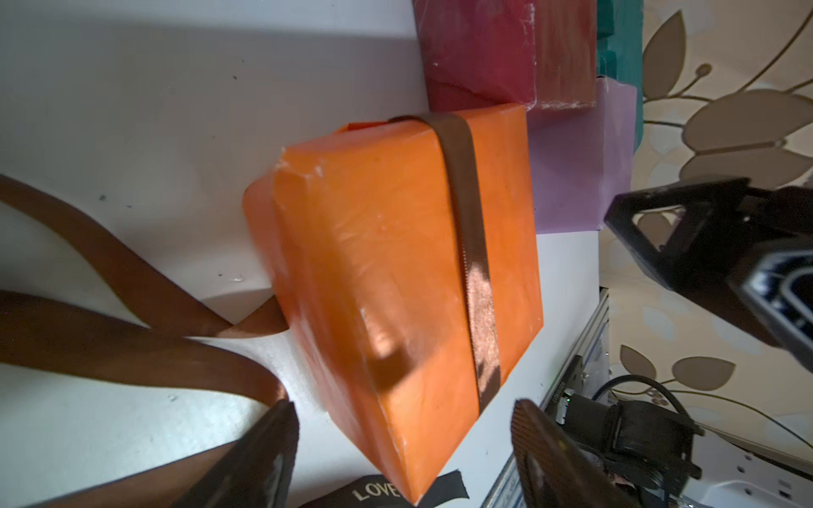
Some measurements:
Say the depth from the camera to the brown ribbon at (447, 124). The depth is 0.11 m.
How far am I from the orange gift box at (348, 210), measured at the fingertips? The fingertips are 0.07 m from the orange gift box at (348, 210).
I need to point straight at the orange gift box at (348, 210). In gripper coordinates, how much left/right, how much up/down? The sideways and vertical offset from the gripper's axis to the orange gift box at (348, 210) is 0.02 m left and 0.06 m up.
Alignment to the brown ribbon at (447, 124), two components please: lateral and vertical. 0.02 m right and 0.08 m up should do it.
